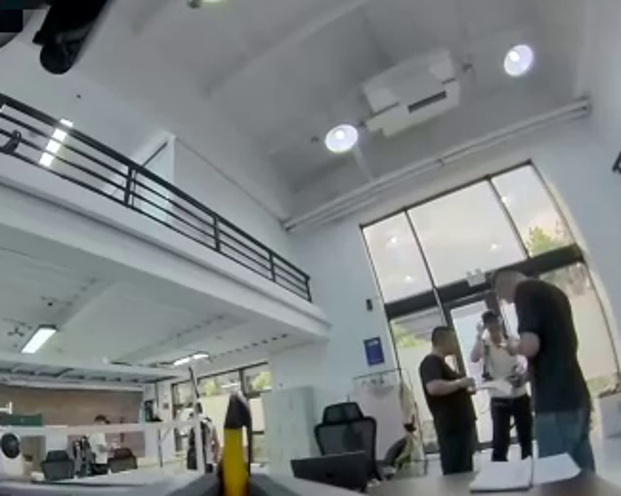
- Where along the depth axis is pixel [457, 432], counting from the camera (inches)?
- 70.7 in.
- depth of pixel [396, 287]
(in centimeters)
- 512.2 cm.
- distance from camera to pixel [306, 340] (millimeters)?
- 4987 mm.
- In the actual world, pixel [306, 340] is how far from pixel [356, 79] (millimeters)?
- 4479 mm.
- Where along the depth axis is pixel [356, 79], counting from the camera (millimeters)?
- 4782 mm.
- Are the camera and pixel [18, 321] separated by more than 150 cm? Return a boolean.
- True
